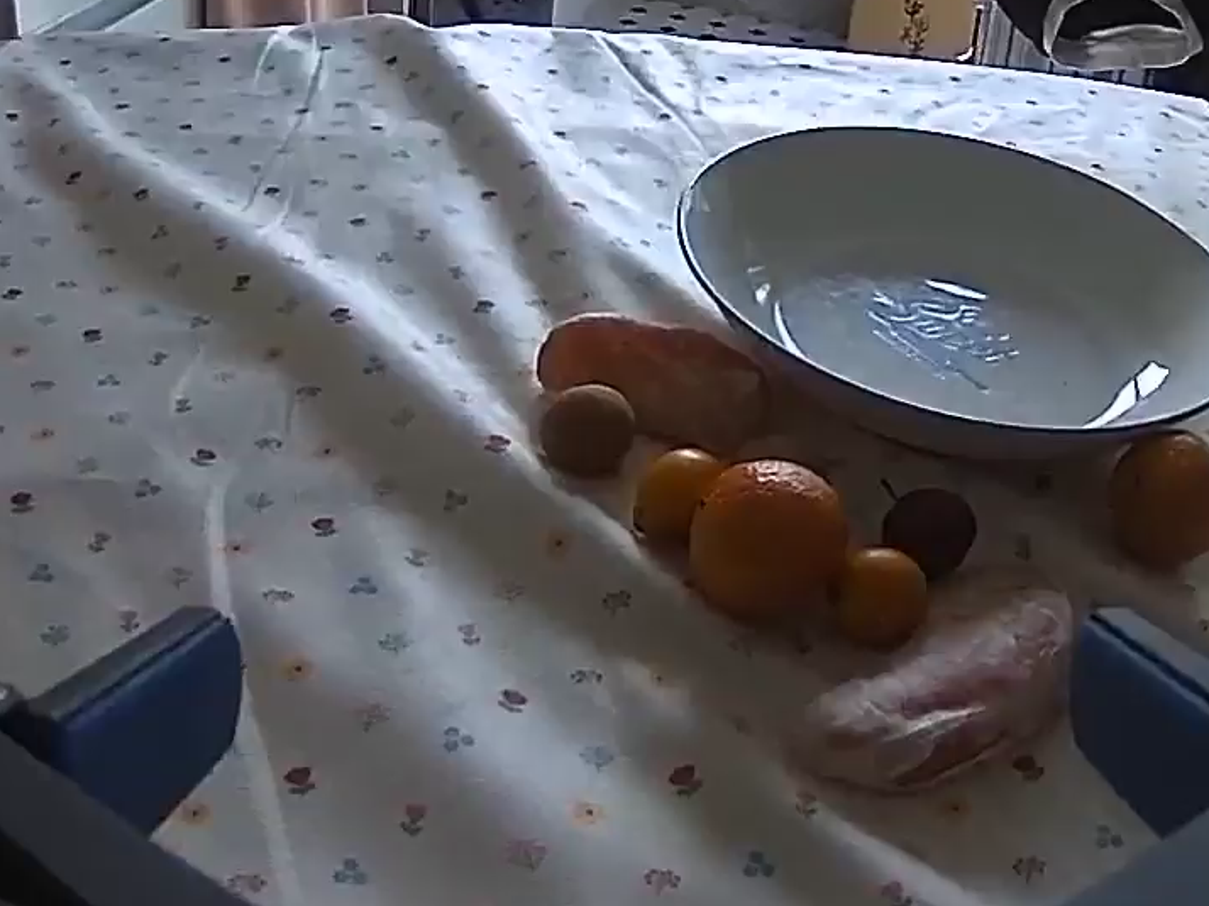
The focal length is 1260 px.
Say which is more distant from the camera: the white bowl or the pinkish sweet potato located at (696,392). The white bowl is more distant.
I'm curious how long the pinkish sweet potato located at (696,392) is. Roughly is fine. It's about 3 inches long.
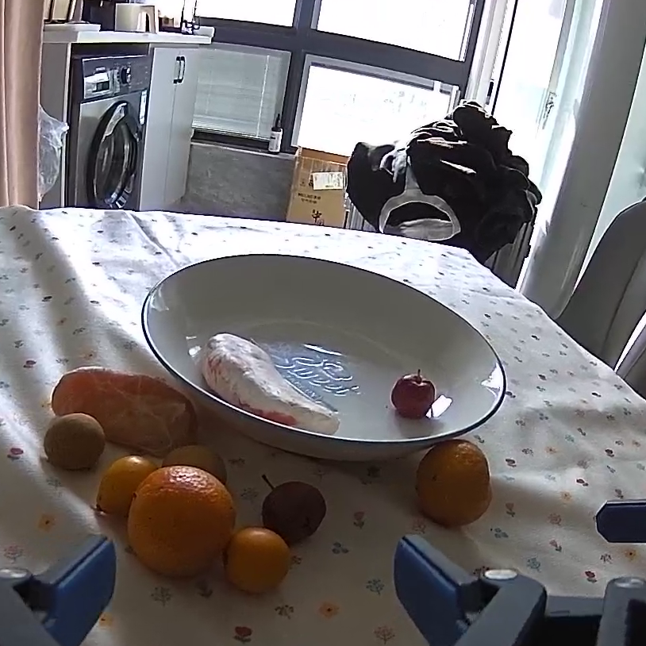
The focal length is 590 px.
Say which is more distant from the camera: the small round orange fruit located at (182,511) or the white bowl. The white bowl is more distant.
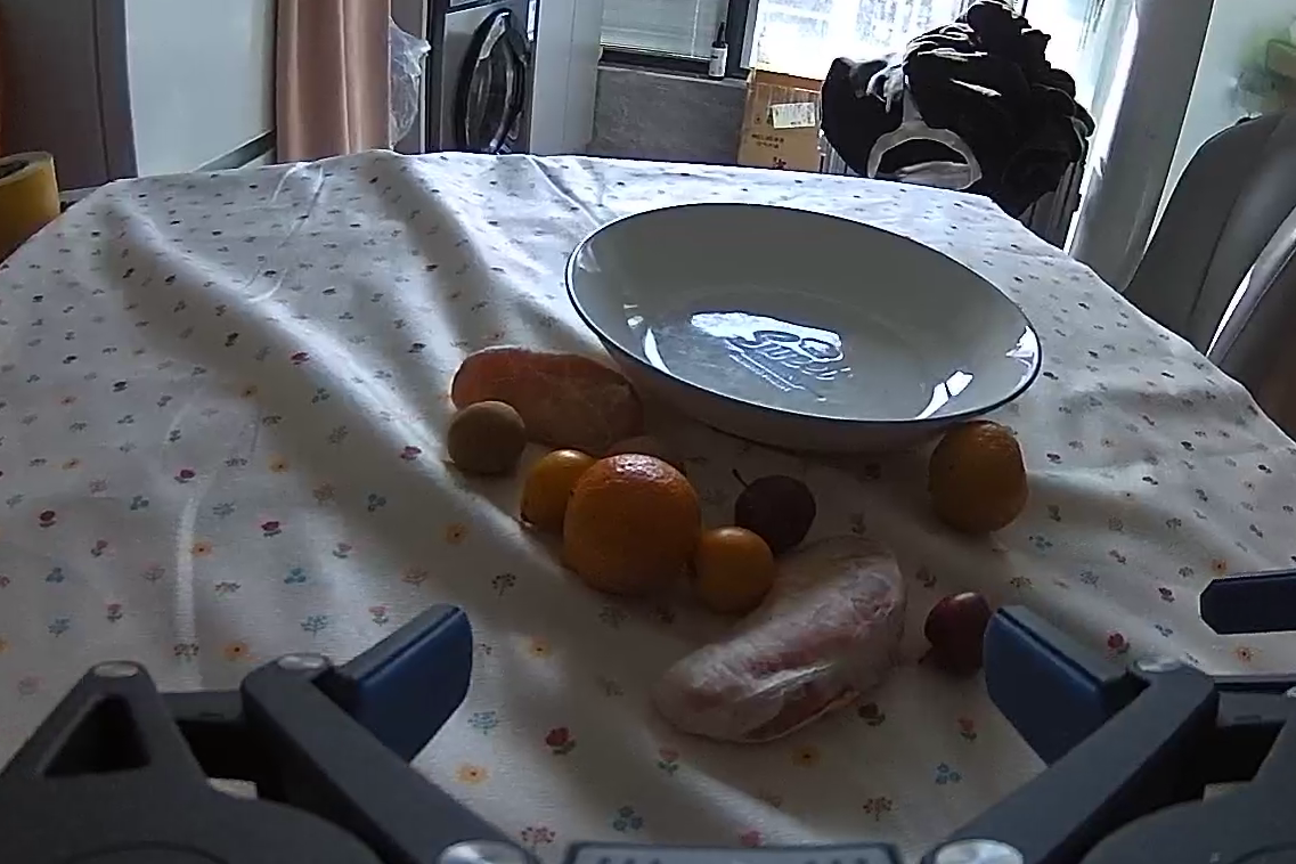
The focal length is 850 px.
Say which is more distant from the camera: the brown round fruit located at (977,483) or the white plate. The white plate is more distant.
